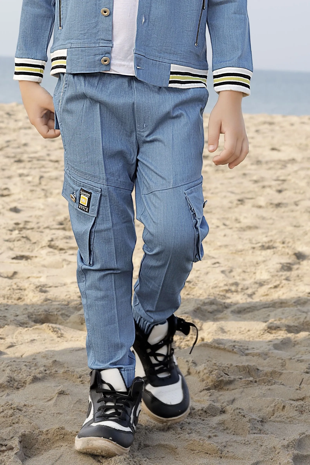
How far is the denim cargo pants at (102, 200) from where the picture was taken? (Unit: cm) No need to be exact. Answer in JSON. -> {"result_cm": 131}
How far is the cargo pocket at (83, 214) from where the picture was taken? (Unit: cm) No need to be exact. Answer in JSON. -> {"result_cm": 133}
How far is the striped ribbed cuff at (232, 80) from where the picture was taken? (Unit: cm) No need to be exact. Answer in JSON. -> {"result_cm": 130}
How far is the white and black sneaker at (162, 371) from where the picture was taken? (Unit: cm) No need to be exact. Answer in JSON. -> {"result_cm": 152}
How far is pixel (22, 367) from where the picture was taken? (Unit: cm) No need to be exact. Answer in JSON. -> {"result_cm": 162}
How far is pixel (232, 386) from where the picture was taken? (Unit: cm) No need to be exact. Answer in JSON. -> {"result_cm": 162}
